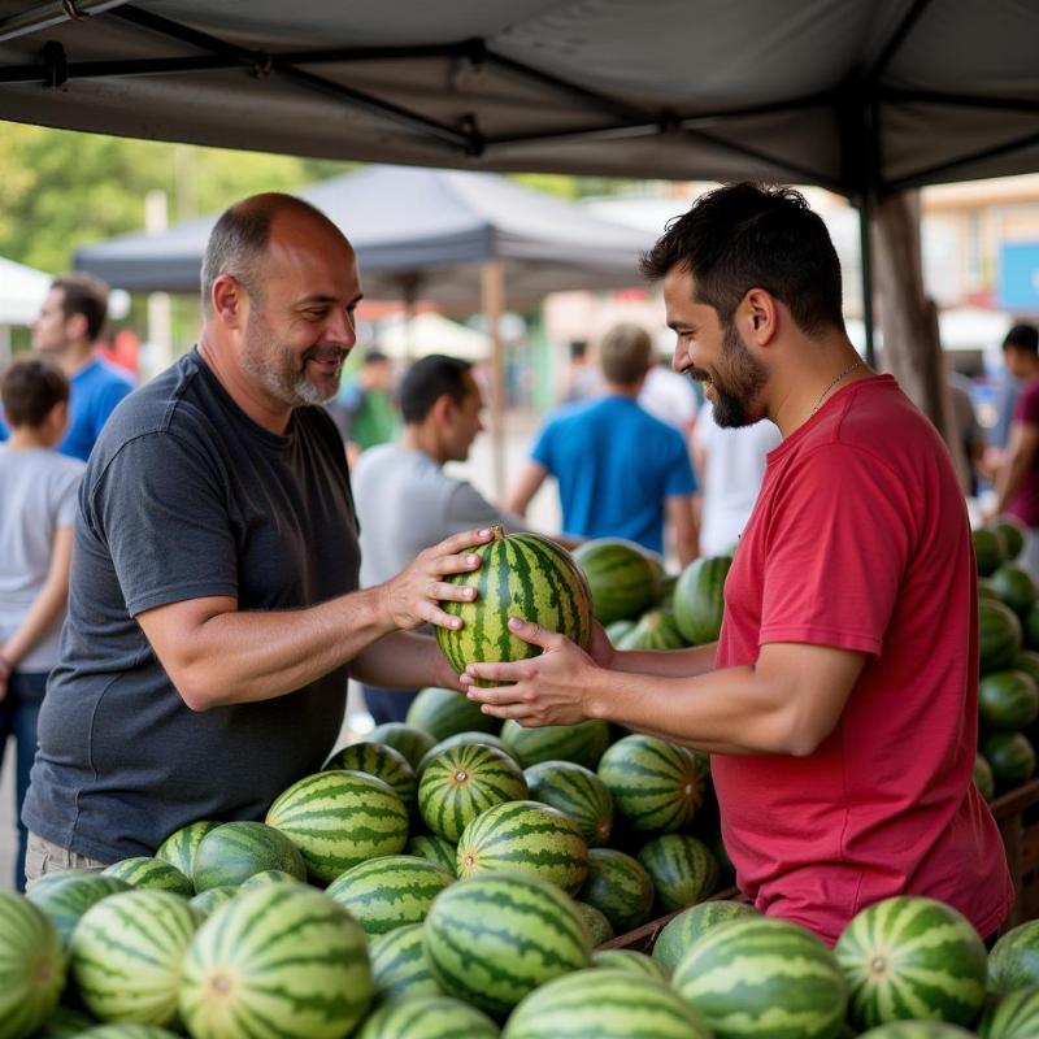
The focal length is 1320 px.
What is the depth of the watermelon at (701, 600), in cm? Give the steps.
Endpoints: (705, 557), (691, 645)
Physical size ≈ 29.5 cm
Size in pixels = sqrt((705 - 691)^2 + (645 - 557)^2) = 89 px
Distance = focal length * physical size / size in pixels = 1320 * 29.5 / 89 = 437.5 cm
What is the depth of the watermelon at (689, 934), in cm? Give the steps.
Endpoints: (657, 964), (746, 903)
Physical size ≈ 20.4 cm
Size in pixels = sqrt((746 - 657)^2 + (964 - 903)^2) = 108 px
Distance = focal length * physical size / size in pixels = 1320 * 20.4 / 108 = 249.3 cm
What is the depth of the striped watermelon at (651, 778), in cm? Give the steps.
Endpoints: (597, 773), (706, 773)
Physical size ≈ 28.8 cm
Size in pixels = 706 - 597 = 109 px
Distance = focal length * physical size / size in pixels = 1320 * 28.8 / 109 = 348.8 cm
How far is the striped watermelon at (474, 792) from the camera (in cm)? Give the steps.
Endpoints: (421, 820), (513, 760)
Physical size ≈ 26.4 cm
Size in pixels = sqrt((513 - 421)^2 + (820 - 760)^2) = 110 px
Distance = focal length * physical size / size in pixels = 1320 * 26.4 / 110 = 316.8 cm
